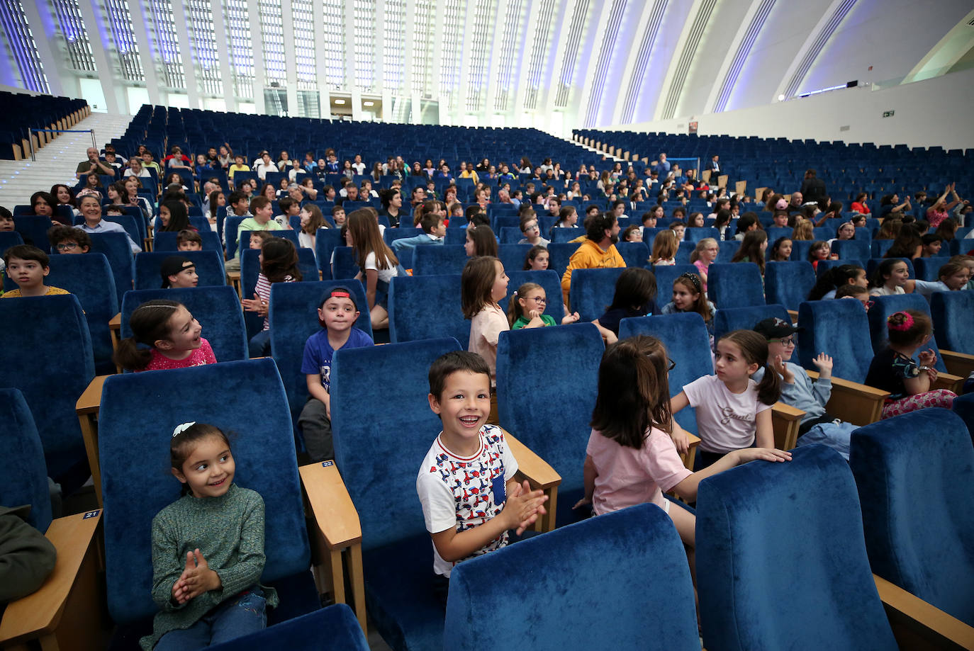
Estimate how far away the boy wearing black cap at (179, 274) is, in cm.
243.0
